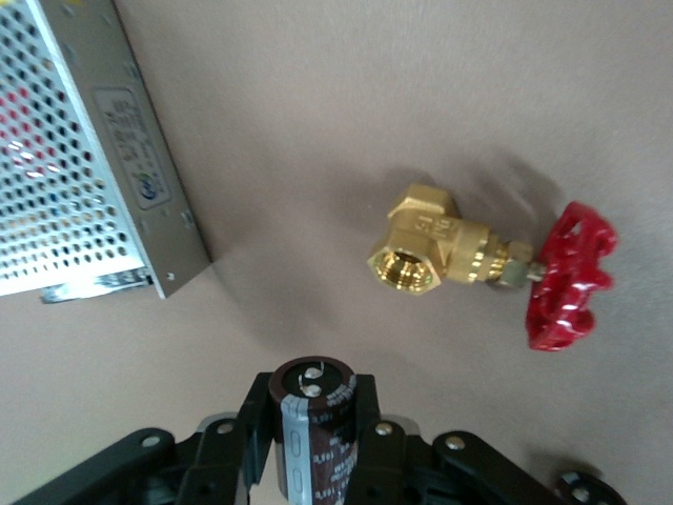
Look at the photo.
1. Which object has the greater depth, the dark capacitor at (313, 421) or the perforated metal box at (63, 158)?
perforated metal box
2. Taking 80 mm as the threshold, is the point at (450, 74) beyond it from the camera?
yes
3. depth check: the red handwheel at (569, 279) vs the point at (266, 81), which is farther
point at (266, 81)
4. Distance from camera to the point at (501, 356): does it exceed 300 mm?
no
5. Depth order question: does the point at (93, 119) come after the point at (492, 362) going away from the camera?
no
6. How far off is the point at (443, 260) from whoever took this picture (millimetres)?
142
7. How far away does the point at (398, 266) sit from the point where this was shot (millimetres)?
146
